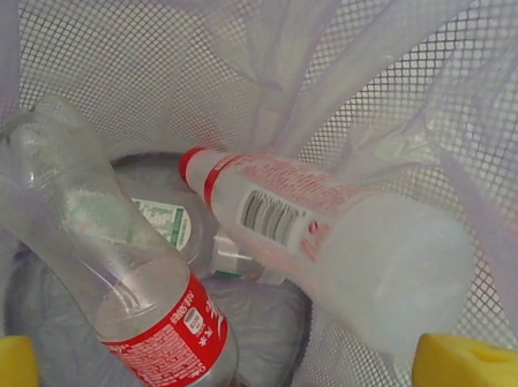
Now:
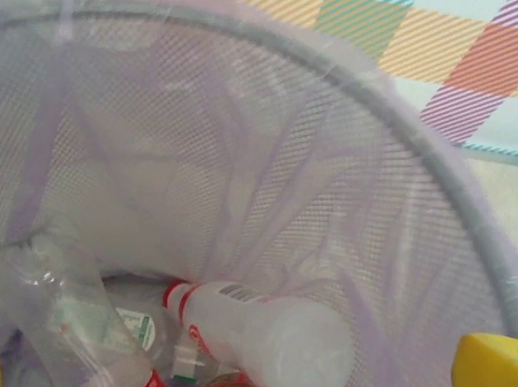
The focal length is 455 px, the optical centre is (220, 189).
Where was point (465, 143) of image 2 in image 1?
out of view
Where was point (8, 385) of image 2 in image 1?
[30, 286]
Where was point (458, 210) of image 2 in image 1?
out of view
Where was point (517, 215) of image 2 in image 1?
out of view
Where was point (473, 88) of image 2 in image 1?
out of view
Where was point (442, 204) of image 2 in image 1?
out of view
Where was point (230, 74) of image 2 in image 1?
out of view
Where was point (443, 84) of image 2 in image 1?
out of view
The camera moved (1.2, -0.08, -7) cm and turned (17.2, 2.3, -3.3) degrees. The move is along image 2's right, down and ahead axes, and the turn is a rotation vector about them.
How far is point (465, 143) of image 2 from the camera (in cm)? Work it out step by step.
Same point in image 1: out of view, so can't triangulate
Estimated depth ≈ 61.3 cm
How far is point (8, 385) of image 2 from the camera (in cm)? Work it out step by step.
Same point in image 1: (30, 286)
Lens distortion: small
Without the rotation = (30, 286) rotated by (-17.2, -2.3, 3.3) degrees = (-26, 433)
Disparity in y = 433 - 385 = 48 px
Pixels from centre = 433 - 189 = 244 px
Depth = (focal length × move down - pixels from centre × move ahead) / disparity = (455 × (-0.08) - 244 × (-7)) / 48 = (-36.4 - (-1708)) / 48 = 1671.6 / 48 = 34.8 cm
